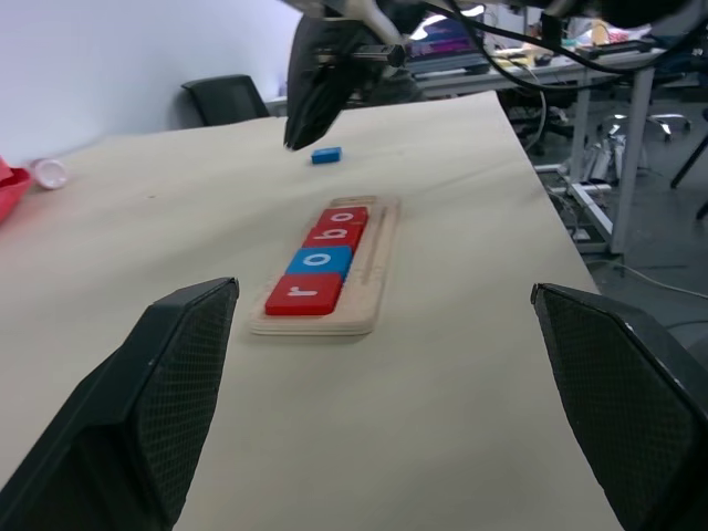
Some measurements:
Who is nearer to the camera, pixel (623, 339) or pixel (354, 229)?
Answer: pixel (623, 339)
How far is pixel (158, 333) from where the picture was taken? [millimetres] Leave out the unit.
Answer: 66
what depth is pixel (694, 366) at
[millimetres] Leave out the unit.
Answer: 61
